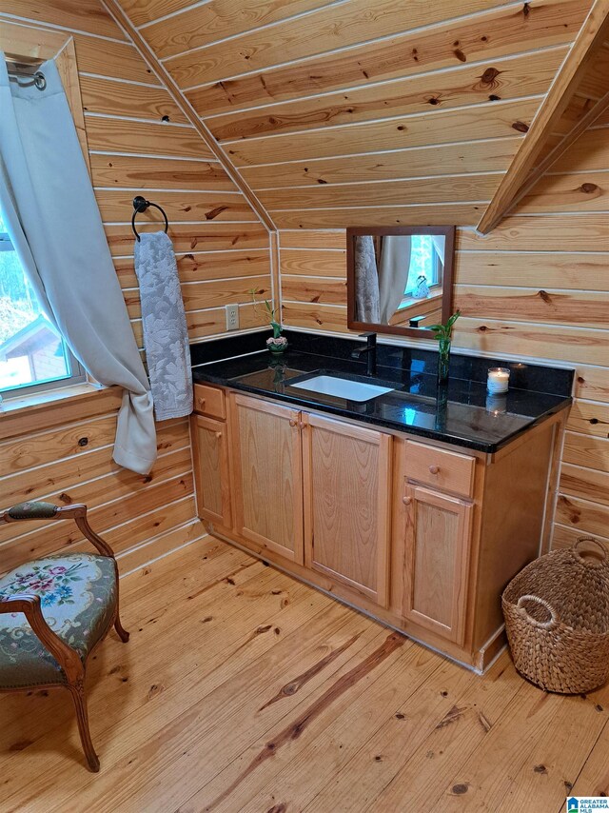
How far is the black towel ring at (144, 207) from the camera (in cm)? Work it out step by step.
Endpoints: (139, 195), (139, 241)
Actual span ≈ 18.0 cm
Apparent span = 241 - 195 = 46 px
Focal length ≈ 600 px
Depth = focal length * actual span / apparent span = 600 * 18.0 / 46 = 234.8 cm
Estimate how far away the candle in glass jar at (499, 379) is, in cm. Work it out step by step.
Endpoints: (498, 367), (498, 395)
Actual span ≈ 10.0 cm
Apparent span = 395 - 367 = 28 px
Depth = focal length * actual span / apparent span = 600 * 10.0 / 28 = 214.3 cm
